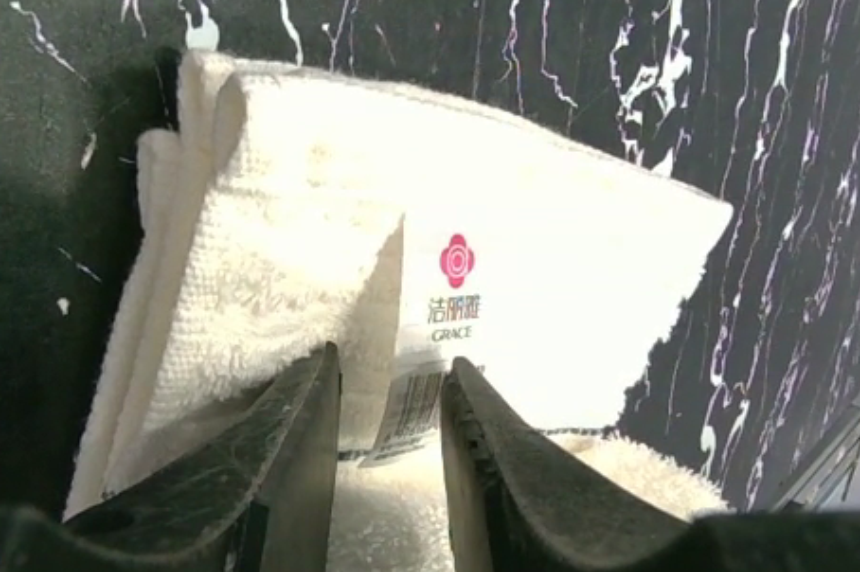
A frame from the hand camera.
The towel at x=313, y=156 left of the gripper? yes
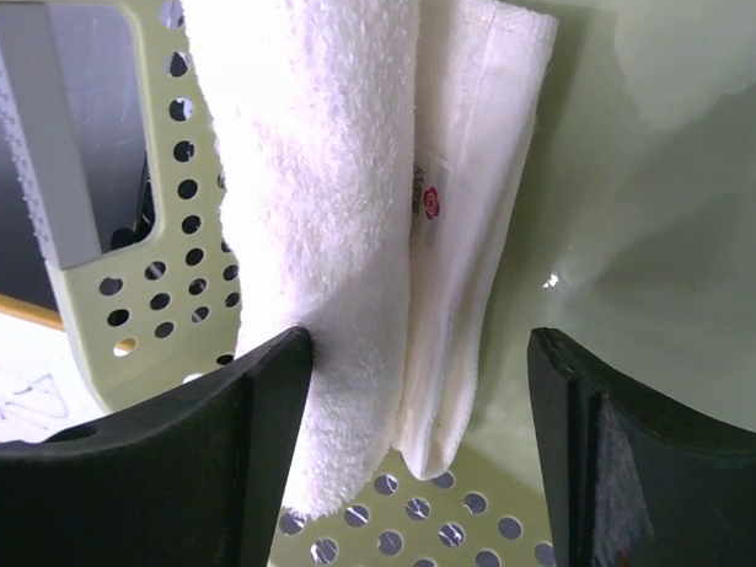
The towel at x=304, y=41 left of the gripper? yes
